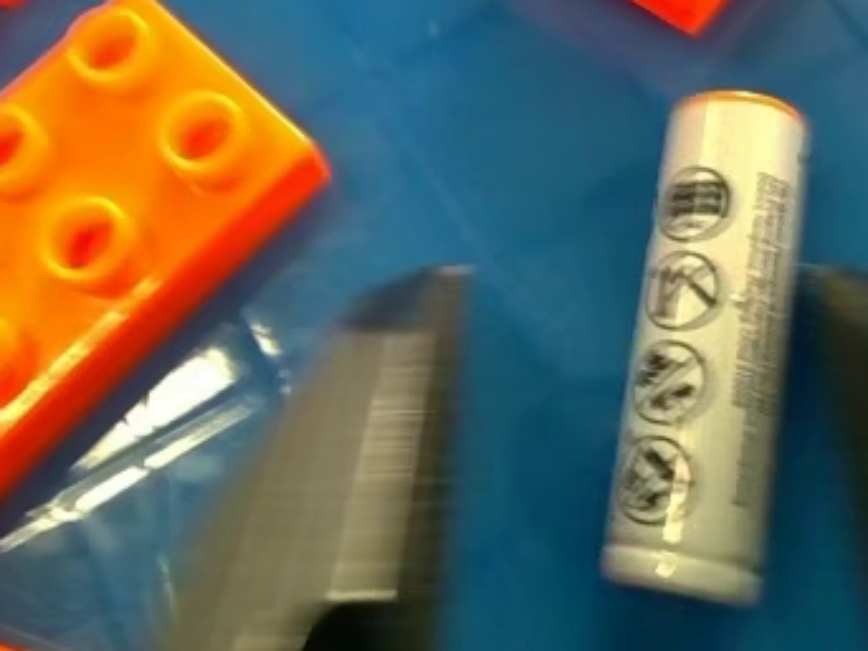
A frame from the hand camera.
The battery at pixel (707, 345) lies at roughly 95 millimeters from the camera.
